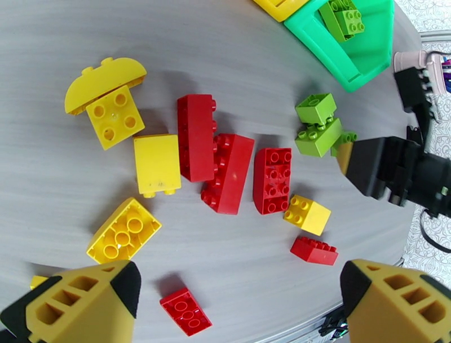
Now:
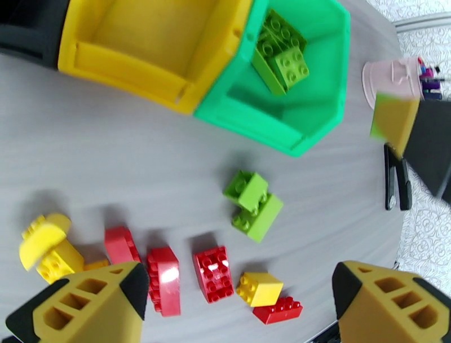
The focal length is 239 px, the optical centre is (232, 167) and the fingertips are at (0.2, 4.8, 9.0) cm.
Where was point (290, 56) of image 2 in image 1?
[352, 13]
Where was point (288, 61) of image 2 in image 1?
[351, 15]
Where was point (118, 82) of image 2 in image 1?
out of view
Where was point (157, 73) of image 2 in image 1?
out of view
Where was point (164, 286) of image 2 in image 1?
[233, 167]
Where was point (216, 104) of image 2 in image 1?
[306, 18]
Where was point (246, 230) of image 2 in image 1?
[313, 139]
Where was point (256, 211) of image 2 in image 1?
[323, 126]
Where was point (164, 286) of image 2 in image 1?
[232, 167]
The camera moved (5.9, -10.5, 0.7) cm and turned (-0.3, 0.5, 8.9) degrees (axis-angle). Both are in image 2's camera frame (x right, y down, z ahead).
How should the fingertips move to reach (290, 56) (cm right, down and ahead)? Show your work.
In image 1: (352, 13)
Lens distortion: too large to triangulate
Depth by eye ≈ 21.0 cm
Right of the camera ≈ 5.6 cm
Down from the camera ≈ -10.9 cm
From the fingertips = (right, down, depth) − fingertips = (5.6, -10.9, 21.0) − (0.2, 4.8, 9.0) = (5.4, -15.7, 12.0) cm
Would closing now pinch that exact spot? no
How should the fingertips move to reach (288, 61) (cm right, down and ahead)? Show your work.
In image 1: (351, 15)
Lens distortion: too large to triangulate
Depth by eye ≈ 20.8 cm
Right of the camera ≈ 5.4 cm
Down from the camera ≈ -10.2 cm
From the fingertips = (right, down, depth) − fingertips = (5.4, -10.2, 20.8) − (0.2, 4.8, 9.0) = (5.2, -15.0, 11.8) cm
Would closing now pinch that exact spot? no
